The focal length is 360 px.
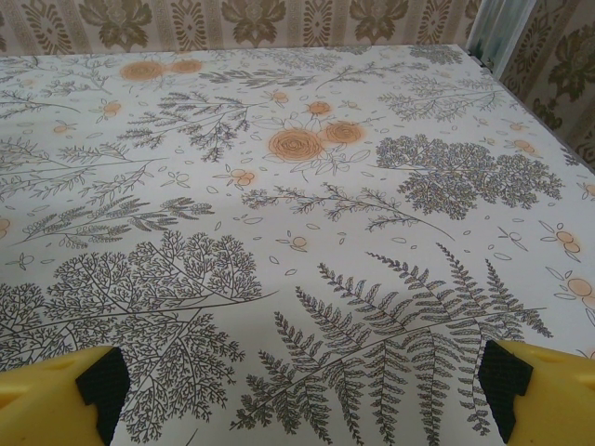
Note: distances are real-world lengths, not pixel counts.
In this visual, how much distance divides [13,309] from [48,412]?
0.470 ft

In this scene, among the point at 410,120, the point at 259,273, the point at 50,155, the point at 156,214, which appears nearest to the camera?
the point at 259,273

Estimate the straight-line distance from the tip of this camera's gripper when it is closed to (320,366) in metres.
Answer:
0.08

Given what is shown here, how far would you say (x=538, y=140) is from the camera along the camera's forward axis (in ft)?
0.95

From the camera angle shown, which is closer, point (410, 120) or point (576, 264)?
point (576, 264)

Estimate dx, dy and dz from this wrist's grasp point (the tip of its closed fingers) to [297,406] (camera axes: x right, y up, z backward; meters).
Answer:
(-0.002, -0.042, -0.058)

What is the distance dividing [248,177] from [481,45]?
0.37 m

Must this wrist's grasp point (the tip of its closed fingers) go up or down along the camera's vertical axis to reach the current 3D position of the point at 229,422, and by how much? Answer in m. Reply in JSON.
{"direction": "down", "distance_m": 0.046}

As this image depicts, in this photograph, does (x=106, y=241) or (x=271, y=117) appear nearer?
(x=106, y=241)

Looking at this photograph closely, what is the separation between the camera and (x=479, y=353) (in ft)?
0.56

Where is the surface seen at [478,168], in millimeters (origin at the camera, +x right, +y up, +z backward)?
(130, 39, -263)

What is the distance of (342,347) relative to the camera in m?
0.17

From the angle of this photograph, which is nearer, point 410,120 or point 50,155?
point 50,155

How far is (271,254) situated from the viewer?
20.4cm

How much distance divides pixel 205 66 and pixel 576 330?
0.35 metres

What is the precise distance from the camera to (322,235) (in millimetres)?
215

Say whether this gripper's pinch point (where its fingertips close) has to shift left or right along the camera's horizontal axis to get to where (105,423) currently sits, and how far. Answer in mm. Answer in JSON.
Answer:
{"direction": "left", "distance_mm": 47}

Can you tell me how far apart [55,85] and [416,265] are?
0.34m

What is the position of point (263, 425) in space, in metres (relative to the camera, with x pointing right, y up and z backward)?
(-0.015, -0.082, -0.146)

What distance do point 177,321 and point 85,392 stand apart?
3.90 inches

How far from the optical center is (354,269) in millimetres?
199

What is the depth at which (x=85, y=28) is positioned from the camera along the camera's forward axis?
36.4 centimetres

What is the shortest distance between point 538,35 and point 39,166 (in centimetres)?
49.1

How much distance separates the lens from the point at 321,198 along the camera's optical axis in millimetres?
235

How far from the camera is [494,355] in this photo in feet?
0.29

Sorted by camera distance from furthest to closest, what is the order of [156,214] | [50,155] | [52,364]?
[50,155], [156,214], [52,364]

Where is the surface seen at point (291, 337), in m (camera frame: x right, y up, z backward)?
(-0.004, -0.054, -0.172)
